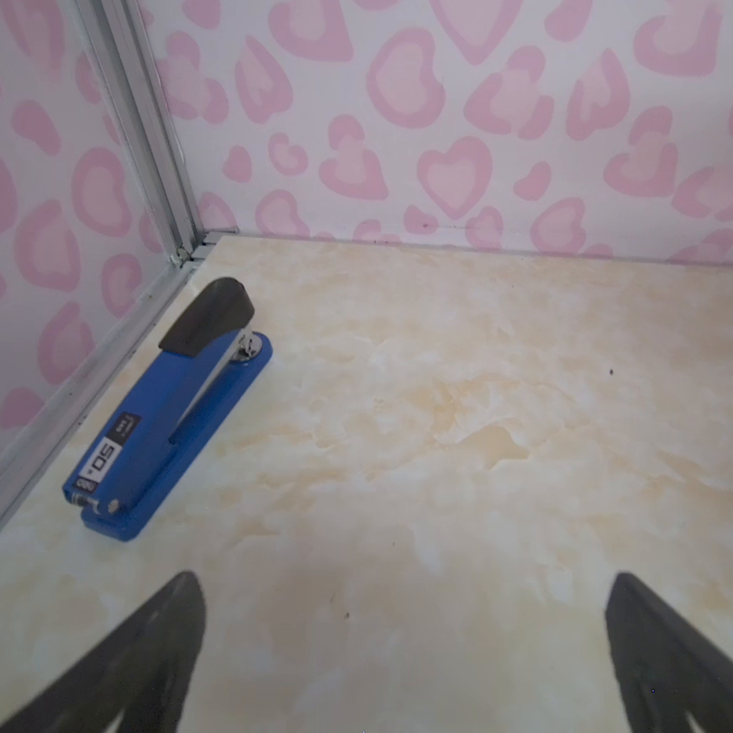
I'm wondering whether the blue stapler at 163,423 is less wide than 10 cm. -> Yes.
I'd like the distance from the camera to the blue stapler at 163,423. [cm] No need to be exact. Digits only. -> 23
